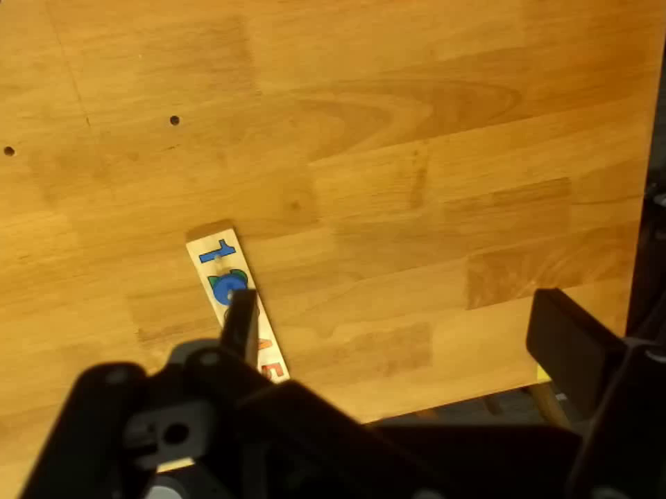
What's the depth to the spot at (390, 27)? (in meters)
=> 0.496 m
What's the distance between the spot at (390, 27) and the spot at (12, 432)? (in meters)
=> 0.640 m
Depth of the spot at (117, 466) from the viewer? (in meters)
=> 0.080 m
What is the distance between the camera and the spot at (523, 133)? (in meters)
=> 0.565 m
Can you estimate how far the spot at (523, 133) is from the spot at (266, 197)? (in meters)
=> 0.288 m
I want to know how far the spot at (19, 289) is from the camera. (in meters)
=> 0.535 m
